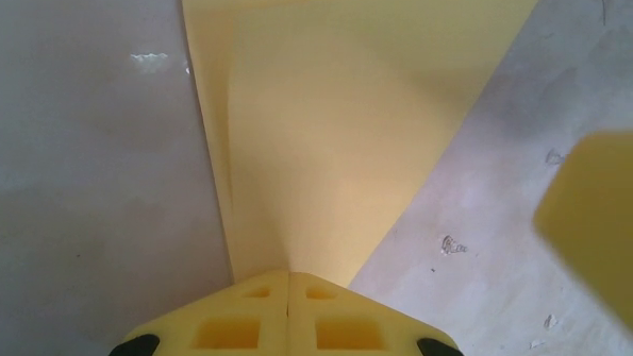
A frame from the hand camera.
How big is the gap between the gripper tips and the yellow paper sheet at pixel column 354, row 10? 6.4 cm away.
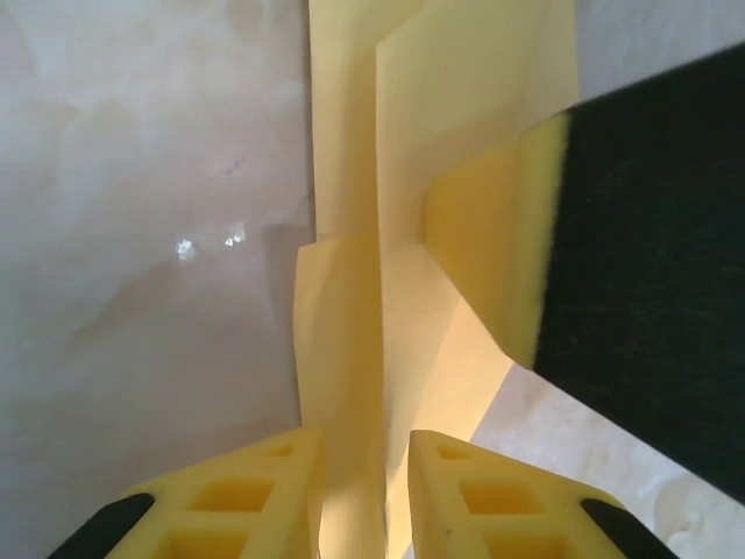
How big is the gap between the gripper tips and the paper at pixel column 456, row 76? 9.4 cm away.
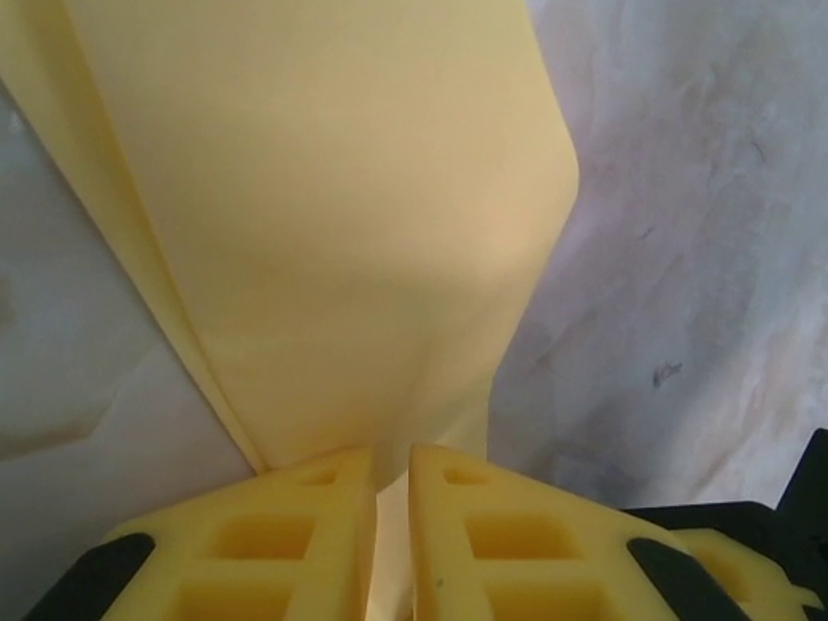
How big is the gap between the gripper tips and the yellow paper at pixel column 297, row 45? 6.2 cm away.
